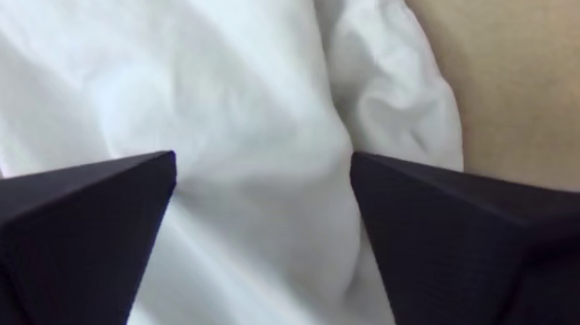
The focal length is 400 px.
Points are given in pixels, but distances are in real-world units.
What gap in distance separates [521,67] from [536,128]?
0.025m

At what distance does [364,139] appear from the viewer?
12.7cm

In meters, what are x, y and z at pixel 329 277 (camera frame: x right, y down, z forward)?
(0.014, 0.040, 0.133)

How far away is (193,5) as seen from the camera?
0.371 feet

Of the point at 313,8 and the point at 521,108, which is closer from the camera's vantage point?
the point at 313,8

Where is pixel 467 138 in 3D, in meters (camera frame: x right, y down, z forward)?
(0.070, -0.006, 0.145)

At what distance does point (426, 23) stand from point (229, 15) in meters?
0.075

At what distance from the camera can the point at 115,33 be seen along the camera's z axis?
11.8 cm

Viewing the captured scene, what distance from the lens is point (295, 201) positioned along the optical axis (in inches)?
4.81

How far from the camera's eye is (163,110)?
11.8cm

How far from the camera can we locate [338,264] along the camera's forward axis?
0.437 feet

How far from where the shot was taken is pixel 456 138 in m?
0.128

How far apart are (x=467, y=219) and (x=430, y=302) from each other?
2.3 centimetres

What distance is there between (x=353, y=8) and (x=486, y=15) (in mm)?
54

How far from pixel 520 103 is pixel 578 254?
108mm

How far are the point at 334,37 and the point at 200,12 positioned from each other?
1.70 inches

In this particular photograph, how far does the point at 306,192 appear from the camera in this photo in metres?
0.122

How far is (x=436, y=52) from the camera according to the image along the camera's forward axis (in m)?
0.138

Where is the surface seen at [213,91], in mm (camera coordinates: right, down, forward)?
(-23, -21, 116)
